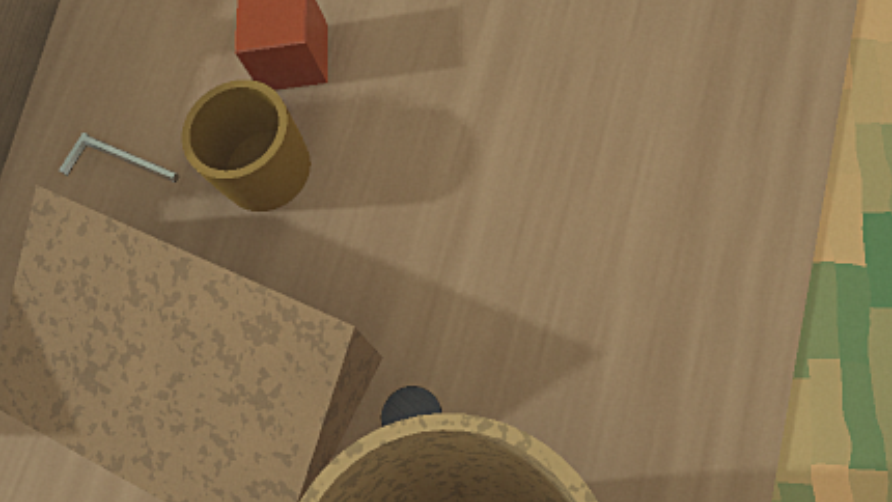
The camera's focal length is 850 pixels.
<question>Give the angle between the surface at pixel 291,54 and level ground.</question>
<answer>~89°</answer>
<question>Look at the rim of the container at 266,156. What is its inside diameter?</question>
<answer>~29 mm</answer>
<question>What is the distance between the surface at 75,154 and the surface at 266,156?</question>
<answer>~89 mm</answer>
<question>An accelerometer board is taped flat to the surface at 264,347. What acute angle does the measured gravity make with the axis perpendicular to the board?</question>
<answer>~26°</answer>
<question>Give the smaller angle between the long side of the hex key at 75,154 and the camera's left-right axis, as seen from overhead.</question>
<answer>~27°</answer>
